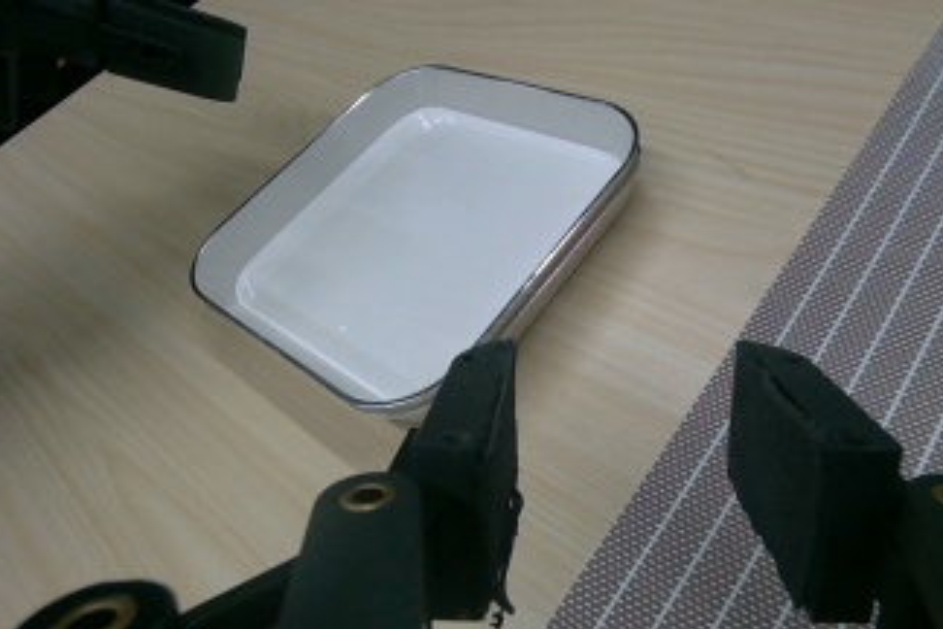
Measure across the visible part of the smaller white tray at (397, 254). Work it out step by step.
Physical span: about 15.1 cm
Edges: (290, 353), (569, 98)
Apparent span = sqrt((569 - 290)^2 + (353 - 98)^2) = 378 px
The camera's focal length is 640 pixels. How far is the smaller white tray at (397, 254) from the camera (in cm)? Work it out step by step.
Distance from the camera = focal length * physical span / apparent span = 640 * 15.1 / 378 = 25.6 cm
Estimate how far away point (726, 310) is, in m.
0.215
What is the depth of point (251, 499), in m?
0.218
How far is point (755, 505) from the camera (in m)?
0.086
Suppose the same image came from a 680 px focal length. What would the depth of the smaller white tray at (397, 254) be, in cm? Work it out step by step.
Distance from the camera = focal length * physical span / apparent span = 680 * 15.1 / 378 = 27.2 cm
